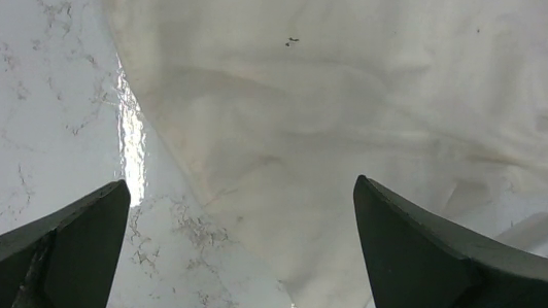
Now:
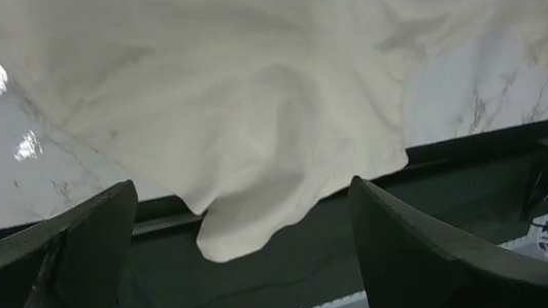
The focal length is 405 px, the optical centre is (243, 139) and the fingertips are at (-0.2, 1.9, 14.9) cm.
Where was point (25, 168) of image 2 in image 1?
[182, 279]
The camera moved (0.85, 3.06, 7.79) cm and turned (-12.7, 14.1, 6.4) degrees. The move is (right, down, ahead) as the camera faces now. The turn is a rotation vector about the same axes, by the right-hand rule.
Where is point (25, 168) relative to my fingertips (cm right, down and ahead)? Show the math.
Same point in image 1: (182, 279)
Lens distortion: small
Corrected for the turn = (182, 279) rotated by (12.7, -14.1, -6.4) degrees = (92, 201)
Disparity in x = 92 - 25 = 67 px
Pixels from centre = 92 - 243 = -151 px
Depth = (focal length × move right - pixels from centre × move ahead) / disparity = (405 × 0.85 - (-151) × 7.79) / 67 = (344.25 - (-1176.29)) / 67 = 1520.54 / 67 = 22.7 cm
Right of the camera ≈ -12.4 cm
Down from the camera ≈ 1.6 cm
From the fingertips = (right, down, depth) - fingertips = (-12.4, 1.6, 22.7) - (-0.2, 1.9, 14.9) = (-12.2, -0.3, 7.8) cm
Would closing now pinch that exact spot? no
